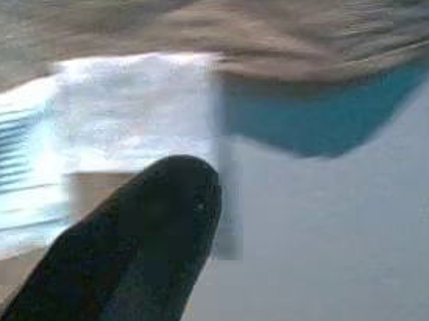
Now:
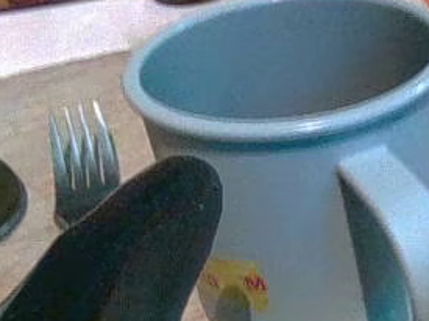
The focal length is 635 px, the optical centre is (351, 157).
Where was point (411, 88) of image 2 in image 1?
out of view
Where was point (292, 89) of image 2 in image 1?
out of view
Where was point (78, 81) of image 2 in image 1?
out of view
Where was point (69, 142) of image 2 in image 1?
out of view
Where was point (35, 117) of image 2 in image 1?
out of view
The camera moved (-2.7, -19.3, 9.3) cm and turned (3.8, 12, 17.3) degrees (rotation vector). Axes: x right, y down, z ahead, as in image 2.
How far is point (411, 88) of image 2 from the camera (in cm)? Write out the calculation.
In image 1: out of view, so can't triangulate
Depth ≈ 14.1 cm
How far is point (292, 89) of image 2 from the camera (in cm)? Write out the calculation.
In image 1: out of view, so can't triangulate
Depth ≈ 19.5 cm
